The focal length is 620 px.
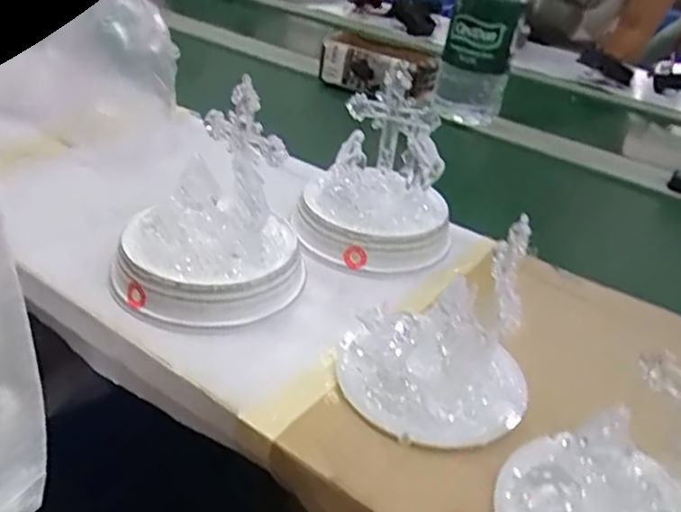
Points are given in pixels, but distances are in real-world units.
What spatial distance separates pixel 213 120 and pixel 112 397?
270 mm

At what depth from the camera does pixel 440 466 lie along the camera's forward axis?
37.6 centimetres

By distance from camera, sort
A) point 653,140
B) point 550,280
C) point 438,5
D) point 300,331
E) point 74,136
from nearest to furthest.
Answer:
point 300,331 < point 550,280 < point 74,136 < point 653,140 < point 438,5

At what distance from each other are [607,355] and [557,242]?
523mm

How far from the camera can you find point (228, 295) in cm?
45.7

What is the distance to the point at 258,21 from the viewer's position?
6.078 ft

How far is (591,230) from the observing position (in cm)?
94.6

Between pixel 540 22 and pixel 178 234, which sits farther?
pixel 540 22

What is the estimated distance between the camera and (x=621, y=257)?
0.915 metres

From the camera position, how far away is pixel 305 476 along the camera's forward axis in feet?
1.216

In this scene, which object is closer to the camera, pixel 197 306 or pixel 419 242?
pixel 197 306

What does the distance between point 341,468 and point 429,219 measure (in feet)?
0.894

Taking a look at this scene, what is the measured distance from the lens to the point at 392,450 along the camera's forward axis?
0.384m

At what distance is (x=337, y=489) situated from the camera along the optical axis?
360mm

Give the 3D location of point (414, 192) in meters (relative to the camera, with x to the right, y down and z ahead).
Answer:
(0.072, -0.062, 0.606)

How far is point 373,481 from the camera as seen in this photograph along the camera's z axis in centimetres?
36.3

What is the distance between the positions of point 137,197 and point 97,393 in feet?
0.726

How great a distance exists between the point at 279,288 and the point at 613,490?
26.6 cm

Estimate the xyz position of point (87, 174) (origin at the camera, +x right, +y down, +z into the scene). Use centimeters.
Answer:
(-27.7, -8.9, 68.3)

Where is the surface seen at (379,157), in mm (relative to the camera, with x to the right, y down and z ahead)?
(39, -98, 622)

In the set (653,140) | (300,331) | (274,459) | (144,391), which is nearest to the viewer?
(274,459)

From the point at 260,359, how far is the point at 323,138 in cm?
59.9

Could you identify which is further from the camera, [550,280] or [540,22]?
[540,22]
